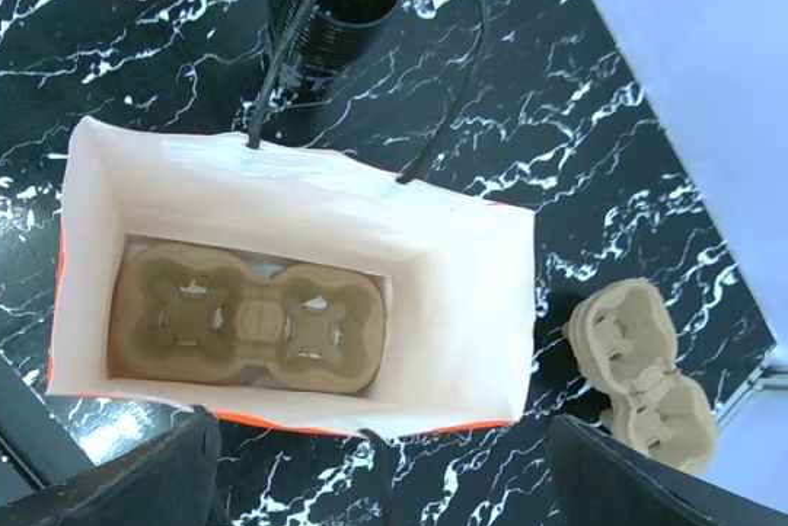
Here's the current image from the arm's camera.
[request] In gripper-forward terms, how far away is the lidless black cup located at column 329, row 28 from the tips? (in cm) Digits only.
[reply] 33.5
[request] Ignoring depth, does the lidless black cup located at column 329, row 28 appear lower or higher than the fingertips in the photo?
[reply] higher
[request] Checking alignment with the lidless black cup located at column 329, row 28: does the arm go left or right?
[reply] left
